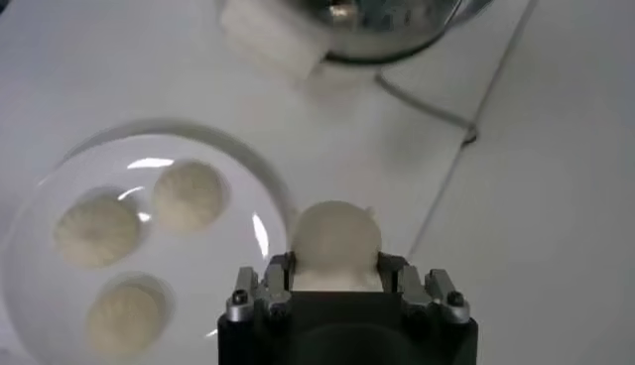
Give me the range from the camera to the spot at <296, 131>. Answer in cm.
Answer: 48.6 cm
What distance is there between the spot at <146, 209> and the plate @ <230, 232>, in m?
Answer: 0.113 m
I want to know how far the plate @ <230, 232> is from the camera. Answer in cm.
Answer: 45.8 cm
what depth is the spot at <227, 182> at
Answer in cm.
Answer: 45.6 cm
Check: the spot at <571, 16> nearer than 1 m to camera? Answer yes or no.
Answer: Yes
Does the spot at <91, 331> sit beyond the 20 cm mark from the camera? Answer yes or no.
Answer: Yes
